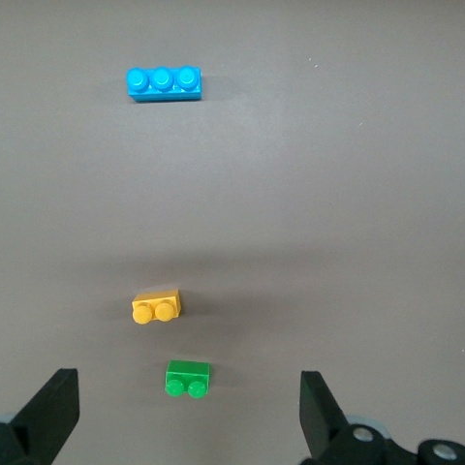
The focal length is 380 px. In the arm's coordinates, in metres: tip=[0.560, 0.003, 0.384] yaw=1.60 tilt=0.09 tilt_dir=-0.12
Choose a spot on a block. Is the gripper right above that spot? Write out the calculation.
Block: pixel (157, 84)
Going straight down, the gripper lands at: (211, 232)
Offset right in the image ≈ -0.061 m
Offset up in the image ≈ 0.196 m
Image right, in the arm's axes = (cos(yaw), sin(yaw)) = (cos(1.60), sin(1.60)) = (-0.029, 1.000)
Image up, in the arm's axes = (-sin(yaw), cos(yaw)) = (-1.000, -0.029)
Move = offset right · image right + offset up · image up = -0.061 · (-0.029, 1.000) + 0.196 · (-1.000, -0.029) = (-0.194, -0.067) m
Target = tip + move = (0.560, 0.003) + (-0.194, -0.067) = (0.366, -0.064) m
Length of the move = √((-0.194)² + (-0.067)²) = 0.205 m
Lined up (within 0.02 m)? 0.205 ≥ 0.02, so no
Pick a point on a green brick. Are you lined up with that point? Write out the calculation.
Green brick: pixel (187, 377)
Going straight down, the gripper lands at: (211, 232)
Offset right in the image ≈ -0.039 m
Offset up in the image ≈ -0.204 m
Image right, in the arm's axes = (cos(yaw), sin(yaw)) = (cos(1.60), sin(1.60)) = (-0.029, 1.000)
Image up, in the arm's axes = (-sin(yaw), cos(yaw)) = (-1.000, -0.029)
Move = offset right · image right + offset up · image up = -0.039 · (-0.029, 1.000) + (-0.204) · (-1.000, -0.029) = (0.205, -0.033) m
Target = tip + move = (0.560, 0.003) + (0.205, -0.033) = (0.765, -0.030) m
Length of the move = √(0.205² + (-0.033)²) = 0.208 m
Lined up (within 0.02 m)? 0.208 ≥ 0.02, so no
